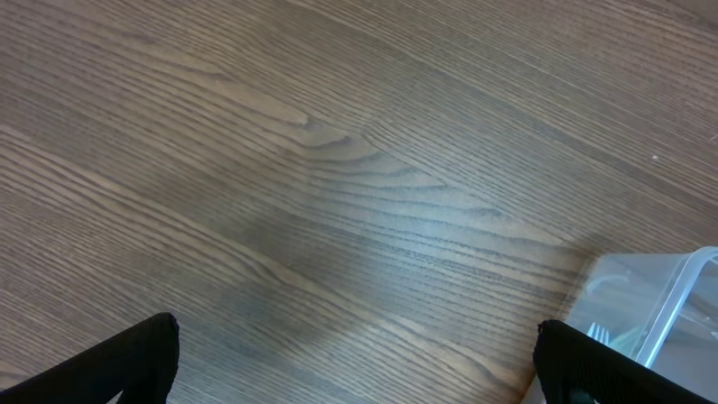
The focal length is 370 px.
Query: Does the end effector need a leftward or rightward shift to align with the container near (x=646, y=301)?
Result: Right
Query: how far do I still have to push forward to be even with the container
In centimeters, please. A rough figure will do. Spell it out.
Result: Twelve centimetres
